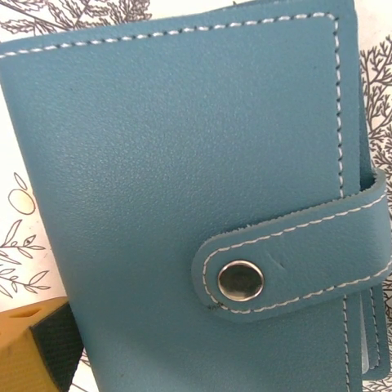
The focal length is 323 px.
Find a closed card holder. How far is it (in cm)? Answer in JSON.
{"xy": [185, 163], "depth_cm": 6.5}
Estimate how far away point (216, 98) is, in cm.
6.2
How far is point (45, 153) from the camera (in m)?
0.066
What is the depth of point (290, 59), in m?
0.060
